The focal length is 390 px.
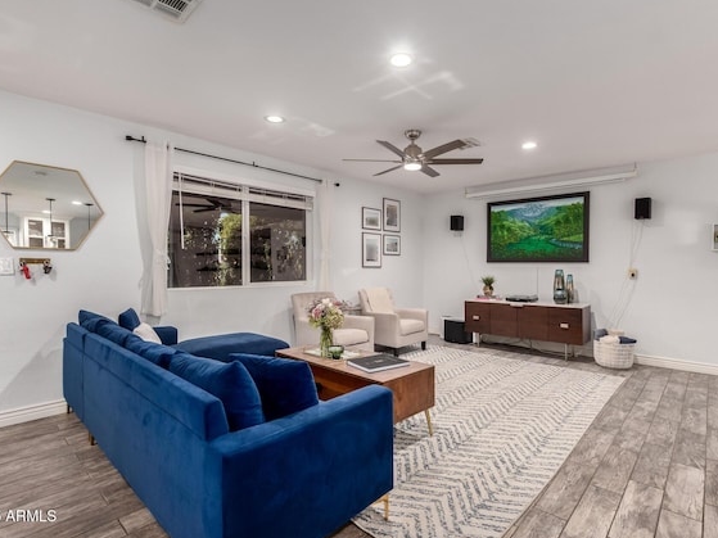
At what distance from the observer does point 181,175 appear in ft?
13.8

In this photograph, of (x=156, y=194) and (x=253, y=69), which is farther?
(x=156, y=194)

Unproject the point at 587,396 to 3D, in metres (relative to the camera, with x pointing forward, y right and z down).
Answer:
(3.69, 2.19, 1.21)

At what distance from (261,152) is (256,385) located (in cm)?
365

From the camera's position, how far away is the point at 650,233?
486cm

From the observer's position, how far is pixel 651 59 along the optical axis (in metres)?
2.45

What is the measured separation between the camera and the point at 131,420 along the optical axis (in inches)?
76.8

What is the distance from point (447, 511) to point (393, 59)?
265 cm

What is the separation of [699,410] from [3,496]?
500cm

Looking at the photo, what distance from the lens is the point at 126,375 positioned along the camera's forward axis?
6.52ft

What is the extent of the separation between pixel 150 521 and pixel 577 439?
2704mm

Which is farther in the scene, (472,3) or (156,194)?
(156,194)

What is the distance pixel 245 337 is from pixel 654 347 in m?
4.95

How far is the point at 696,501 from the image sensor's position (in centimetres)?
203

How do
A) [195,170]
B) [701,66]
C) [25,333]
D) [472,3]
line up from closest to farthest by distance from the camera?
[472,3], [701,66], [25,333], [195,170]

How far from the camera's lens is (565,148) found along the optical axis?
435cm

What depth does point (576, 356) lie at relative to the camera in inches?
208

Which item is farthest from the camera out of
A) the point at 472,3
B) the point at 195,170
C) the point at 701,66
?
the point at 195,170

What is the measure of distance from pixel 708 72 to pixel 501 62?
57.5 inches

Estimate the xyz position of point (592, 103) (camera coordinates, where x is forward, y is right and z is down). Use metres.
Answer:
(3.15, 1.92, -1.36)

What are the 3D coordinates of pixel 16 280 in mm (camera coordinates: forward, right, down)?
(3274, -2727, 90)

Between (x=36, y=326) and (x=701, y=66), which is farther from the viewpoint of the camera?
(x=36, y=326)

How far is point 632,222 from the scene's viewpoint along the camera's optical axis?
4.99 m
